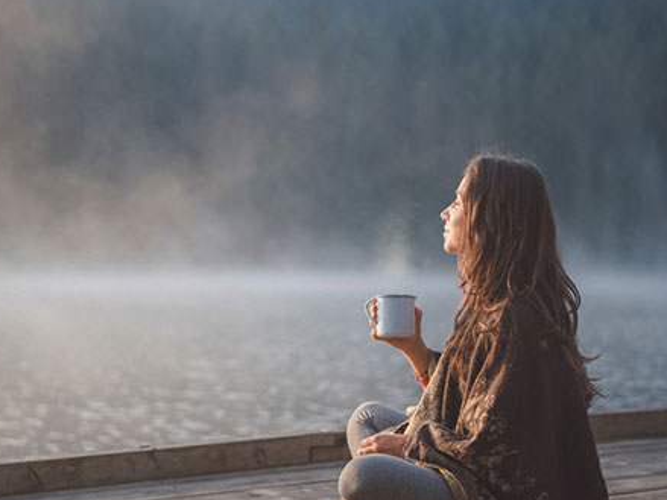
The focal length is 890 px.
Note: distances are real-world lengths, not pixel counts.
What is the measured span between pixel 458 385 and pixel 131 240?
71.8m

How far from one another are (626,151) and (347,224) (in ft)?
70.1

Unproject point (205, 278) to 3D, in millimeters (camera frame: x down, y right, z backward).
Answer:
(2286, -10116, -70115)

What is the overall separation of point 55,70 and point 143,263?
62.2ft

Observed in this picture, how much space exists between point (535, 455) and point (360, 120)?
252ft

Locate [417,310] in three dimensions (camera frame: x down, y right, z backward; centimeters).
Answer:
(14, 20, -213)

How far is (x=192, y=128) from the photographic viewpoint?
74336 mm

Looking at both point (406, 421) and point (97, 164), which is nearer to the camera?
point (406, 421)

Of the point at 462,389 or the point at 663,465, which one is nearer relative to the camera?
the point at 462,389

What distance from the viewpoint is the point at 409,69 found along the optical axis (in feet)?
250

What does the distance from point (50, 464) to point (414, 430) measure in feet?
4.57

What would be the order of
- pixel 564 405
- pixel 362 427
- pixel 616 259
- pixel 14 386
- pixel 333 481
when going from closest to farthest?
pixel 564 405 → pixel 362 427 → pixel 333 481 → pixel 14 386 → pixel 616 259

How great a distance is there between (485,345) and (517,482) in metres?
0.31

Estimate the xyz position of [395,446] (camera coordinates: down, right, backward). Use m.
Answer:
(0.48, 0.15, -2.21)

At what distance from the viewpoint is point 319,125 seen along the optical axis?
79945mm

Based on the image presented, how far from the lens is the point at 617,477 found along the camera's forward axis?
3.23 meters

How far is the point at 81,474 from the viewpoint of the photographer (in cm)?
294

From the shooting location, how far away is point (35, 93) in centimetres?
7513

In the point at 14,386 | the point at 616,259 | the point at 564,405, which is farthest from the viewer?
the point at 616,259

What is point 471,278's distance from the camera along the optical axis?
6.85ft

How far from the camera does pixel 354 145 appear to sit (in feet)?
249

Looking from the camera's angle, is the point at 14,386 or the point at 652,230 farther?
the point at 652,230

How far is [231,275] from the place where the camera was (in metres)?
70.5
